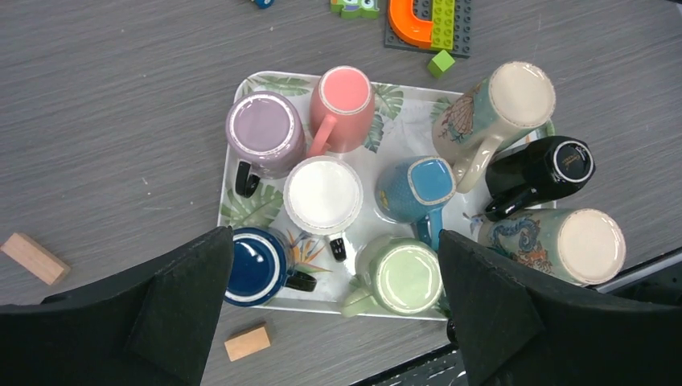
Query: Printing this photo line by line beginning at the top, would the mug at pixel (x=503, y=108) start printing earlier than the handle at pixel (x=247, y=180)?
Result: yes
Query: To slide the handle until it touches the mug, which way, right or left, must the handle be pushed as seen in the image?
Result: right
Query: Dragging the mug to the right in the image: away from the centre or toward the centre?
Result: away from the centre
Query: Which edge of the handle, left or right as the camera sees it, should a person grab to hold it at the end farthest from the gripper?
Result: left
